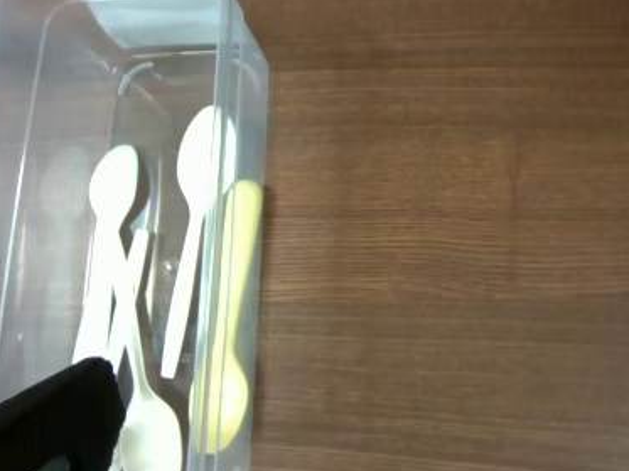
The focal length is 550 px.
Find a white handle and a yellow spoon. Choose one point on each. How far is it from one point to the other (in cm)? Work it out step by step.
White handle: pixel (169, 348), depth ≈ 33.4 cm
Yellow spoon: pixel (213, 434), depth ≈ 30.0 cm
Difference in the image plane ≈ 5.3 cm
Depth difference = 33.4 - 30.0 = 3.4 cm
Distance = √(difference in the image plane² + depth difference²) = √(5.3² + 3.4²) = 6.3 cm
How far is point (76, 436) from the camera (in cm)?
8.2
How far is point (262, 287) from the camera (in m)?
0.34
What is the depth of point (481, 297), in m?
0.33
